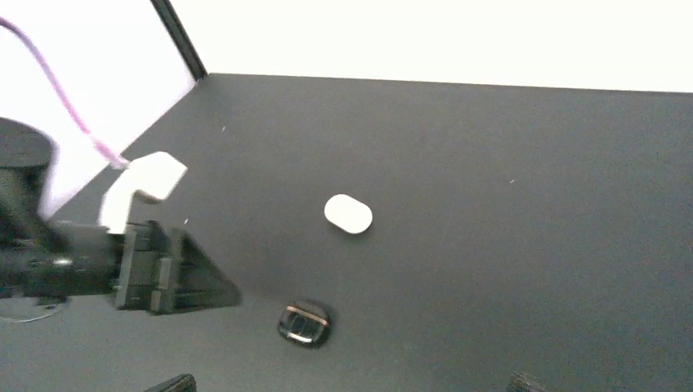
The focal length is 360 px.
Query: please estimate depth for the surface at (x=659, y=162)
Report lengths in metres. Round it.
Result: 0.43m
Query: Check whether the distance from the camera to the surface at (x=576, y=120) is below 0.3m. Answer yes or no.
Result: no
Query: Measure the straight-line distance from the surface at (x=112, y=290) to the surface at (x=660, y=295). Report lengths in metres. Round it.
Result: 0.48m
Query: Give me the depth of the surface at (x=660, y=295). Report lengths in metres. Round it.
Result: 0.33m
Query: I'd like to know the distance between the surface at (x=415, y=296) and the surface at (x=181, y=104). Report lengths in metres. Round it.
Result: 0.68m
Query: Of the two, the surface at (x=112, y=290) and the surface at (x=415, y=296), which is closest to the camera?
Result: the surface at (x=112, y=290)
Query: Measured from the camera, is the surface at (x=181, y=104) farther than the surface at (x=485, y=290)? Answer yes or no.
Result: yes
